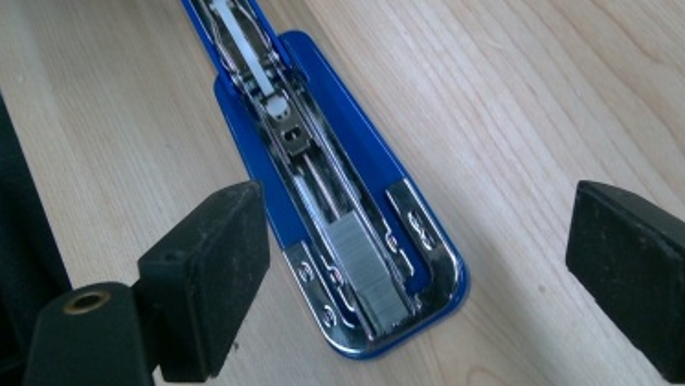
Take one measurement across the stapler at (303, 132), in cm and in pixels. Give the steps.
Real span ≈ 5.1 cm
Endpoints: (245, 165), (356, 104)
Span in pixels = √((356 - 245)² + (165 - 104)²) = 127 px
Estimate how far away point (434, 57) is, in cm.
17.2
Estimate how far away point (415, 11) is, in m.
0.18
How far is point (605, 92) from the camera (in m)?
0.16
